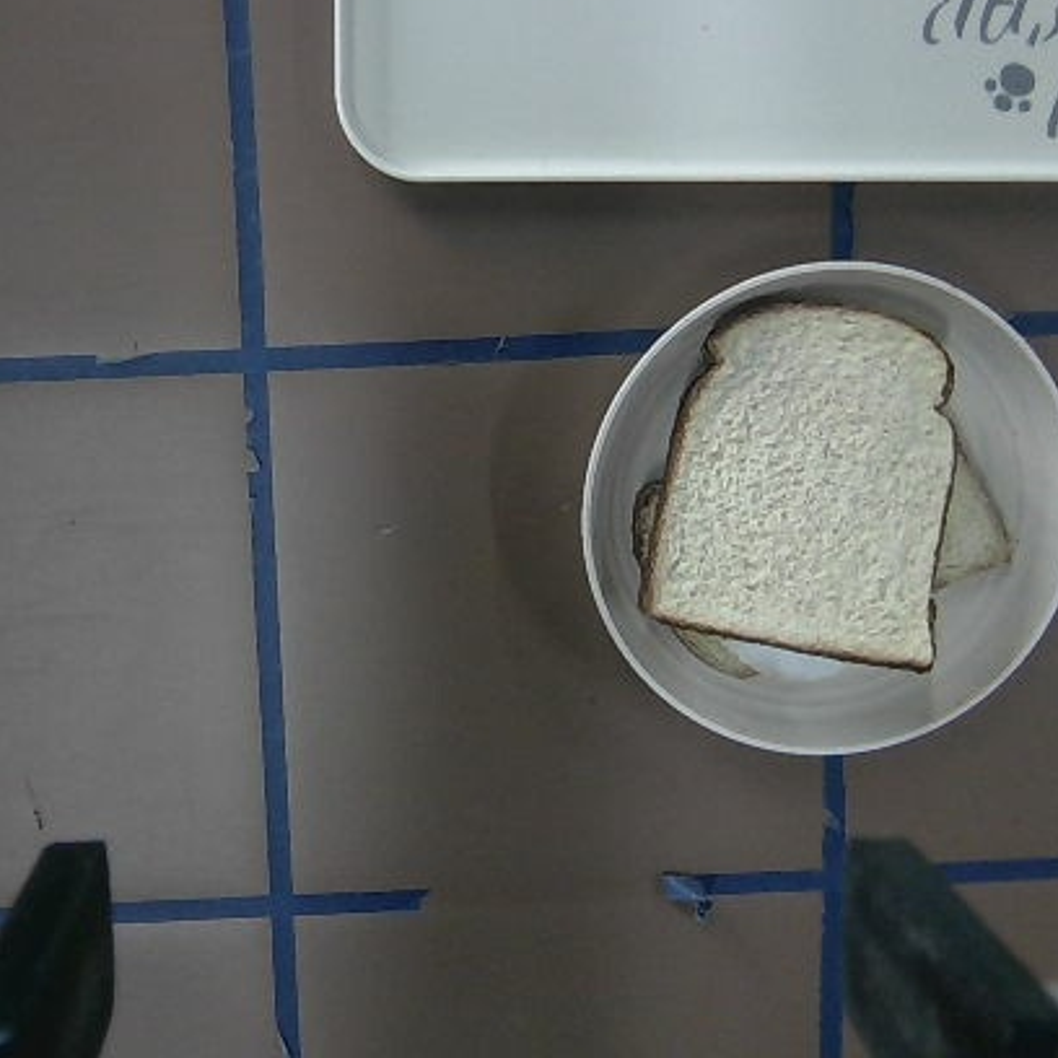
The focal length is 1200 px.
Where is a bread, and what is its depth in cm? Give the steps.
Position in the image: (807, 488)
Opposite edges: (783, 648), (834, 306)
Size in the image = sqrt((834 - 783)**2 + (648 - 306)**2) = 346 px
True size ~ 13.3 cm
Distance = focal length * true size / size in the image = 1200 * 13.3 / 346 = 46.1 cm
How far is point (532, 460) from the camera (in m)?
0.496
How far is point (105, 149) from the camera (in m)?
0.477
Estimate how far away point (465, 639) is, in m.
0.505
